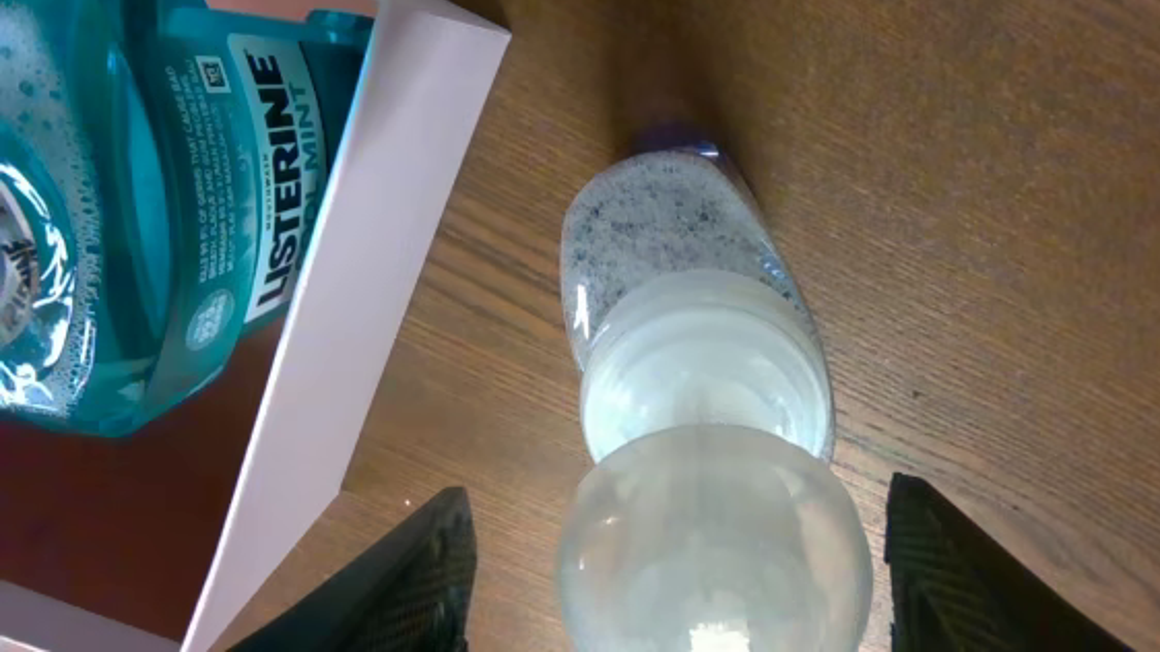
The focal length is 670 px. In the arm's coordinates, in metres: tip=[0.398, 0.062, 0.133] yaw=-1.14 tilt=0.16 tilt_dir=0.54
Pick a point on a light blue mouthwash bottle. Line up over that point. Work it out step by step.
Light blue mouthwash bottle: at (176, 102)
Spot straight below the gripper: (664, 270)
Error right in the image ≈ -0.075 m
Error up in the image ≈ 0.057 m
Image right, in the arm's axes = (cos(yaw), sin(yaw)) = (cos(-1.14), sin(-1.14)) = (0.418, -0.909)
Image up, in the arm's axes = (-sin(yaw), cos(yaw)) = (0.909, 0.418)
Move = error right × image right + error up × image up = -0.075 × (0.418, -0.909) + 0.057 × (0.909, 0.418) = (0.020, 0.092) m
Target = tip + move = (0.398, 0.062) + (0.020, 0.092) = (0.418, 0.154) m
Length of the move = √(0.020² + 0.092²) = 0.094 m
Lined up before the move (within 0.02 m)? 0.094 ≥ 0.02, so no
